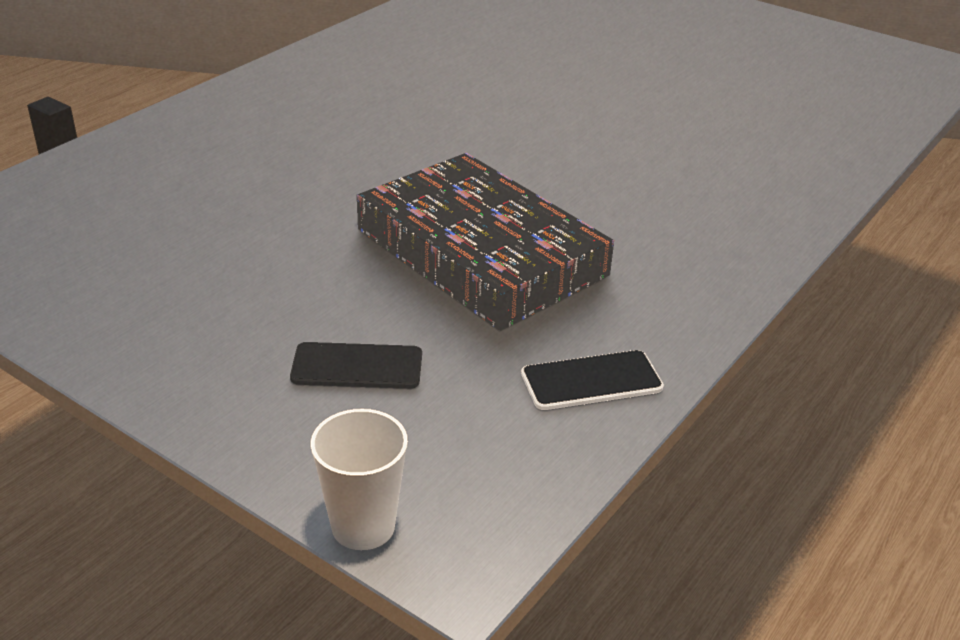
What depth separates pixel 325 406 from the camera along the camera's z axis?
1203mm

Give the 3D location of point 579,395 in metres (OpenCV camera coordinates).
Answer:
(0.109, 0.083, 1.218)

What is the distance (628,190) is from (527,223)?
0.246 meters

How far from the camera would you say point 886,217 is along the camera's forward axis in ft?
10.394

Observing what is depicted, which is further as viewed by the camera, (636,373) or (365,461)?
(636,373)

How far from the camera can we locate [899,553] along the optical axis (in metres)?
2.159

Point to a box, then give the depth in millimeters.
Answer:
[485, 239], 1378 millimeters

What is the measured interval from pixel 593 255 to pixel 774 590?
100.3 centimetres

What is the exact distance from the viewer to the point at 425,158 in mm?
1651

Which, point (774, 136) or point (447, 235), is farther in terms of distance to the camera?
point (774, 136)

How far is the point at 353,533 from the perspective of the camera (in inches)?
40.38

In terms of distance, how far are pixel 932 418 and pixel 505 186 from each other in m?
1.449

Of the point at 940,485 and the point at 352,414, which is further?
the point at 940,485

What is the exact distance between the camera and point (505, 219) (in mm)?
1417

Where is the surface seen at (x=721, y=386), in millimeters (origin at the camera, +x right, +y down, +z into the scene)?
(278, 77, 1280)

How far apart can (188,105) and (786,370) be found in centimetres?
151.6

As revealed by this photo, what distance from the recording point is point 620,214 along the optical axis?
1.540 meters

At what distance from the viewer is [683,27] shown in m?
2.085
